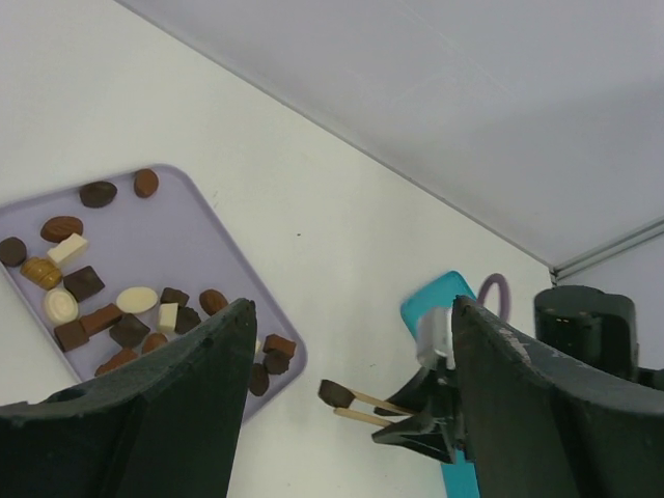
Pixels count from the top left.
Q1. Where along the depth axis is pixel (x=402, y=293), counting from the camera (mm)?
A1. About 706 mm.

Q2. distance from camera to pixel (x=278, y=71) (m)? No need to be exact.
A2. About 0.73 m.

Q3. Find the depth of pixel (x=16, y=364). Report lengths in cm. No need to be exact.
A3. About 39 cm.

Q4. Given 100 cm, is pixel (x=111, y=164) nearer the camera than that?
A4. Yes.

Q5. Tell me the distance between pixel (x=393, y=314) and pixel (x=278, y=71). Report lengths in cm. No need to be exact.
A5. About 43 cm.

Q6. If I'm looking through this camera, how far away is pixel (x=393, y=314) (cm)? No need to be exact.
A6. About 67 cm.

